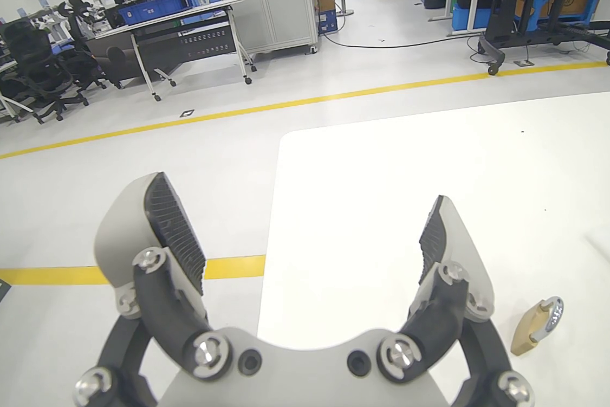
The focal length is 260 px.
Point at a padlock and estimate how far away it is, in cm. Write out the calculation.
Location: (536, 324)
Endpoints: (524, 313), (546, 336)
Span in the image = sqrt((546 - 524)^2 + (336 - 313)^2) = 32 px
Real span ≈ 2.7 cm
Depth = focal length * real span / span in the image = 260 * 2.7 / 32 = 21.9 cm
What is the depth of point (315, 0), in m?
3.024
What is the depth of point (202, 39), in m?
2.483
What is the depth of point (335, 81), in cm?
233.6
